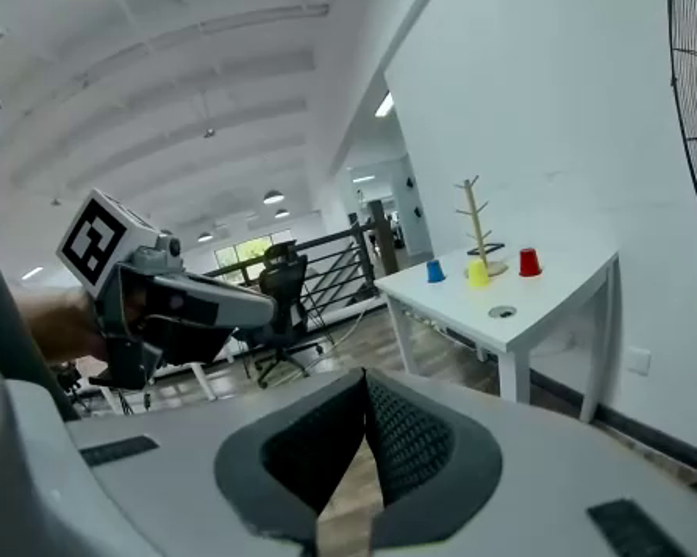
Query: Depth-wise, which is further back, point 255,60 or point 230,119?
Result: point 230,119
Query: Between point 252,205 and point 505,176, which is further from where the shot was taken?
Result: point 252,205
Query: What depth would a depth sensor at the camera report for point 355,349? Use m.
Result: 2.08
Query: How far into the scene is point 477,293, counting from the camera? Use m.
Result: 0.64
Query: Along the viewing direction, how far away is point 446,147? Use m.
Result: 1.13
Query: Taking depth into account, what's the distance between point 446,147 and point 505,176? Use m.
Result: 0.43
